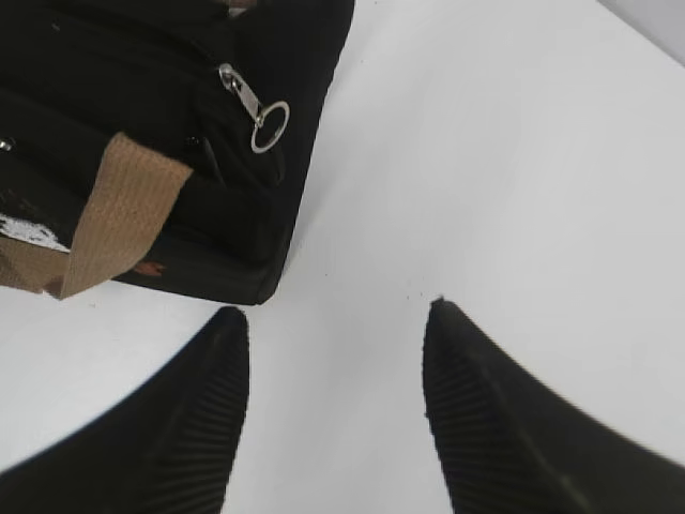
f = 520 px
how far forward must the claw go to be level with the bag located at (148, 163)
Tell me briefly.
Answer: The bag located at (148, 163) is 2.2 inches ahead.
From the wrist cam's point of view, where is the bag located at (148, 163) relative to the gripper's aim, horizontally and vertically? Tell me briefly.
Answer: 2.2 inches to the left and 1.1 inches up, roughly.
